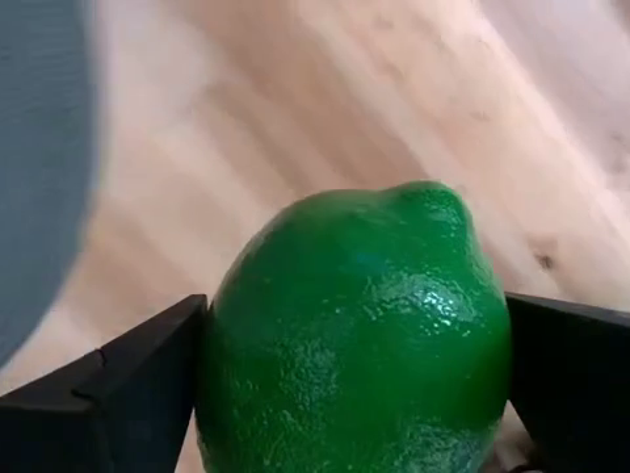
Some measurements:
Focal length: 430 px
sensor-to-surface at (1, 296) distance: 190 millimetres
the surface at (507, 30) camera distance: 185 millimetres
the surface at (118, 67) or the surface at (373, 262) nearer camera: the surface at (373, 262)
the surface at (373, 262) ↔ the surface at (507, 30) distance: 162 millimetres
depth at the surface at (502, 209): 205 millimetres
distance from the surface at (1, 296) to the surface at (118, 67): 117 millimetres
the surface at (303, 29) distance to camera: 177 millimetres
